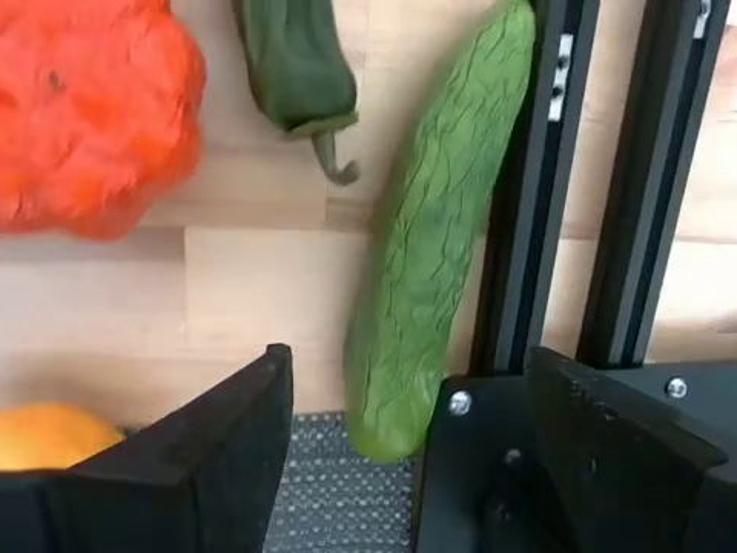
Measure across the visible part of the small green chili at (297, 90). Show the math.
Physical span ~ 3.0 cm
Edge pixels: (254, 100), (355, 79)
Span in the image = sqrt((355 - 254)**2 + (100 - 79)**2) = 103 px
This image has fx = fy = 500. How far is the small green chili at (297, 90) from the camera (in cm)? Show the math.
Distance from the camera = focal length * physical span / span in the image = 500 * 3.0 / 103 = 14.6 cm
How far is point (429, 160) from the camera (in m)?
0.165
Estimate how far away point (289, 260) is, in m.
0.189
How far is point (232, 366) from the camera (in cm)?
19.4
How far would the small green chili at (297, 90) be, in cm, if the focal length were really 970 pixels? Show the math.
Distance from the camera = focal length * physical span / span in the image = 970 * 3.0 / 103 = 28.3 cm
